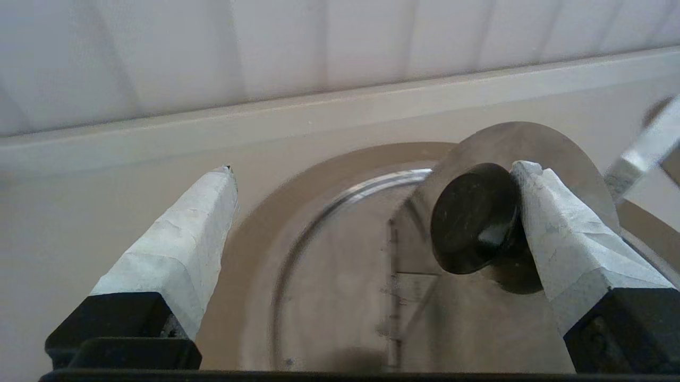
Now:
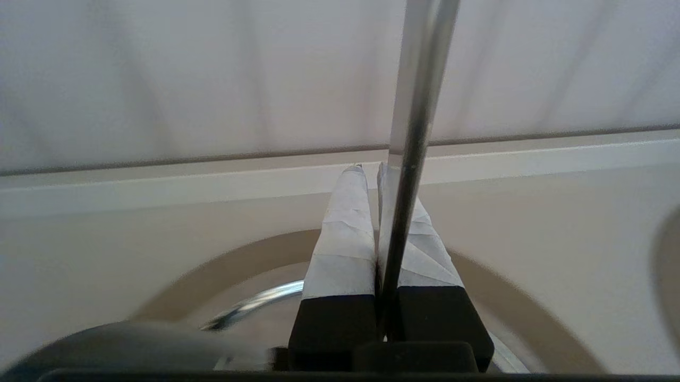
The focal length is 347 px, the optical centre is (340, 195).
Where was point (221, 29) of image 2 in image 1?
out of view
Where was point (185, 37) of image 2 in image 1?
out of view
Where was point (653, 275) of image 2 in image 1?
out of view
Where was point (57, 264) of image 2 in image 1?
[178, 154]
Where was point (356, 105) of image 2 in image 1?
out of view
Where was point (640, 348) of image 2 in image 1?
out of view
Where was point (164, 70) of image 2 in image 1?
out of view
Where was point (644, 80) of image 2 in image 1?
out of view
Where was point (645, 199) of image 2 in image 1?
out of view
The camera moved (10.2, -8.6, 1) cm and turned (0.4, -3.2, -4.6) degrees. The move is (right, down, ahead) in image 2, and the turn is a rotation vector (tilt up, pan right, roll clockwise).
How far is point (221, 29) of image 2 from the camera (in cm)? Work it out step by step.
Same point in image 1: out of view, so can't triangulate
Depth by eye ~ 22.0 cm
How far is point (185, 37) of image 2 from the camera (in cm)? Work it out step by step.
Same point in image 1: out of view, so can't triangulate
Depth by eye ~ 22.0 cm
